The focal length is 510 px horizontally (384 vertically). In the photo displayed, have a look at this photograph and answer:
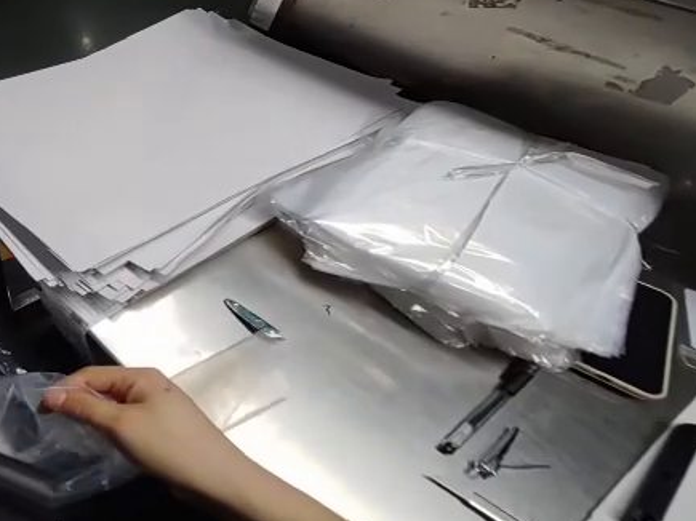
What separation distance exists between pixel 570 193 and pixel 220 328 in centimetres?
34.4

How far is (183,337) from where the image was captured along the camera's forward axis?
42.3 cm

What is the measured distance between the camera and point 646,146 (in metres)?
0.707

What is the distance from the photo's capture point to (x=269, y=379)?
1.440ft

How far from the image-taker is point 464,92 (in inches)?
27.98

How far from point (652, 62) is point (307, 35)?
0.351 m

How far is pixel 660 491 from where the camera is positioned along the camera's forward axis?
0.522m

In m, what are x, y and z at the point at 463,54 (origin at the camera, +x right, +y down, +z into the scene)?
(0.129, -0.311, 0.667)

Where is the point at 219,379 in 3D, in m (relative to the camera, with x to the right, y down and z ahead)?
(-0.087, 0.117, 0.397)

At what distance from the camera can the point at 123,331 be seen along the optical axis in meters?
0.406

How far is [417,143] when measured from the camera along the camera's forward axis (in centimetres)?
57.5

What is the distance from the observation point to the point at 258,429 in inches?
16.27

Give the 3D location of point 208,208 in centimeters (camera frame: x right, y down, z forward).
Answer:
(-11.1, -5.7, 46.6)

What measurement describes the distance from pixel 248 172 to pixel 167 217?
0.116 m

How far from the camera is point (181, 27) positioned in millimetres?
651
